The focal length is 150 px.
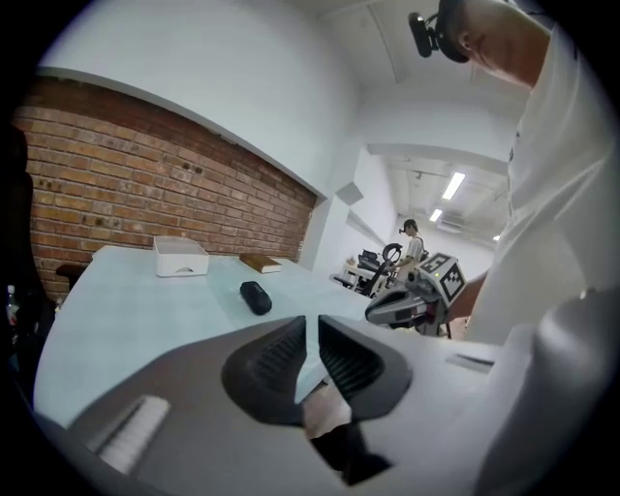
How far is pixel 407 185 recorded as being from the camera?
339.7 centimetres

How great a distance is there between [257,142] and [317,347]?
98.7cm

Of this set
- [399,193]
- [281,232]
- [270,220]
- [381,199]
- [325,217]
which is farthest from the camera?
[399,193]

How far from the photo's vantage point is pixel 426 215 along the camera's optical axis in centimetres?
451.9

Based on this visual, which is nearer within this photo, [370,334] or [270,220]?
[370,334]

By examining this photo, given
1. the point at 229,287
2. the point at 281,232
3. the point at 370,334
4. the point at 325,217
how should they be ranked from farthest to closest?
the point at 325,217, the point at 281,232, the point at 229,287, the point at 370,334

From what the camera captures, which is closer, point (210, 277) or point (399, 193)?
point (210, 277)

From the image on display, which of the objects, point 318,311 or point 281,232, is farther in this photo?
point 281,232

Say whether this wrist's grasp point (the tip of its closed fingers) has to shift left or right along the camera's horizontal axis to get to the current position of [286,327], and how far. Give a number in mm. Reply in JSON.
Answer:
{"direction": "left", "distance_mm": 25}

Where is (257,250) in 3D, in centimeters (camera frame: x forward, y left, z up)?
(108.1, 42.0, -2.7)

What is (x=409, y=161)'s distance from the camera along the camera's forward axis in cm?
243.4

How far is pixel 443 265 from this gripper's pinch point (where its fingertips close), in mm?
239

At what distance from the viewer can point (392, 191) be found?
3708 mm

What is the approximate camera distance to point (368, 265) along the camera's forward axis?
2.144 metres

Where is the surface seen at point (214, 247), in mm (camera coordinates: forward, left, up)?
(815, 607, -4)

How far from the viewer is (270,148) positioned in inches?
30.73

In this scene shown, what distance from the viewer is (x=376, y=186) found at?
2.517 m

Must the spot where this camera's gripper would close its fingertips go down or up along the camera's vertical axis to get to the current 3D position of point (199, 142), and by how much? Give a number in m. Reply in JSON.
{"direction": "up", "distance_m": 0.607}

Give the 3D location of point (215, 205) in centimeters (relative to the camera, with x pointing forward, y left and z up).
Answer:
(75.5, 56.8, 24.3)

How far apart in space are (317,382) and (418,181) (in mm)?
4299

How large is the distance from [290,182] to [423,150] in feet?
4.306

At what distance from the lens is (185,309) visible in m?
0.298

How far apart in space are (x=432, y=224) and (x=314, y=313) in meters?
6.166

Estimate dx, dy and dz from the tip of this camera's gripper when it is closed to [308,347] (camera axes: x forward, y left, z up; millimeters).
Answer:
(229, 17, -210)

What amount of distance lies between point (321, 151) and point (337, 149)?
0.292 meters

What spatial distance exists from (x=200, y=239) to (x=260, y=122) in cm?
76.5

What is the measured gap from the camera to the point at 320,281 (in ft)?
3.074
